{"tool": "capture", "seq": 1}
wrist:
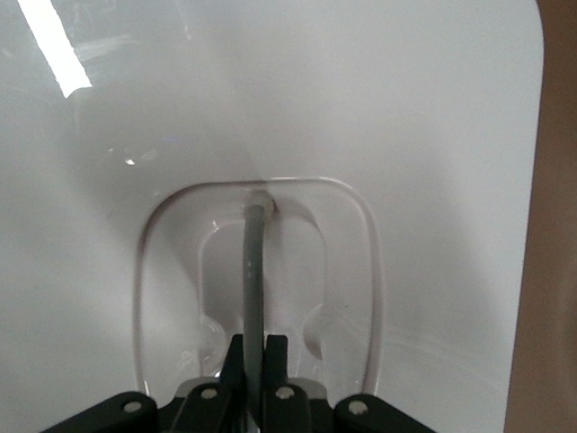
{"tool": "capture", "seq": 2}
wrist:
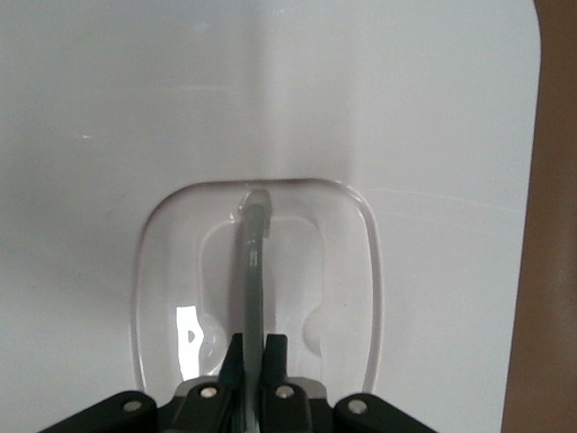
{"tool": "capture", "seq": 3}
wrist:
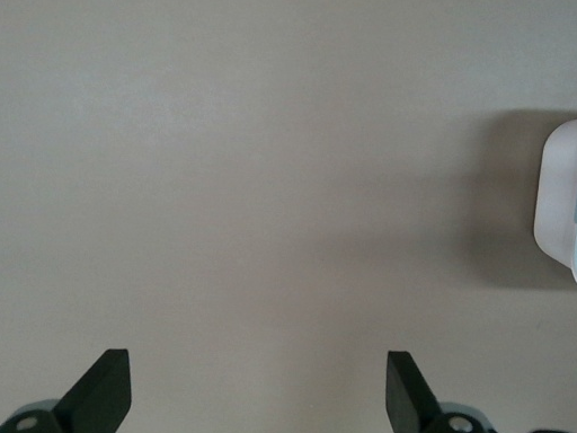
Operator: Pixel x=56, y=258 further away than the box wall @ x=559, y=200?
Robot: Yes
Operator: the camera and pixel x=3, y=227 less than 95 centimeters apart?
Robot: Yes
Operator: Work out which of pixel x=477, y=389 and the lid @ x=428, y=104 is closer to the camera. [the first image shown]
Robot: lid @ x=428, y=104
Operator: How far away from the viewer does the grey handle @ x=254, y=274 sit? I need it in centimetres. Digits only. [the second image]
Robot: 12.7
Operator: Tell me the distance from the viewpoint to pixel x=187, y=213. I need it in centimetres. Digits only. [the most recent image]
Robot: 63.4
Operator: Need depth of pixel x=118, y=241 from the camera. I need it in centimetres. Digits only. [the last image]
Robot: 64.2
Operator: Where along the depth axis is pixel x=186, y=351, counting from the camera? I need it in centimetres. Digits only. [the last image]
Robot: 67.4
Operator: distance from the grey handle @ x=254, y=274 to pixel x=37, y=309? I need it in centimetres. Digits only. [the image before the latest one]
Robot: 8.9
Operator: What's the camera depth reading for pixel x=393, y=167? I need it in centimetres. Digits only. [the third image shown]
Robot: 62.1
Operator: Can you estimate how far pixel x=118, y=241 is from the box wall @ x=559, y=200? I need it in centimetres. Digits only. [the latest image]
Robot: 60.3
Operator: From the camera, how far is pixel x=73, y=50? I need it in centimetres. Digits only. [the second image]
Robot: 14.4
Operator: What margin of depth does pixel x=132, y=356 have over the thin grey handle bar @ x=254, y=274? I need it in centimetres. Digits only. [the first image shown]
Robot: 4.3
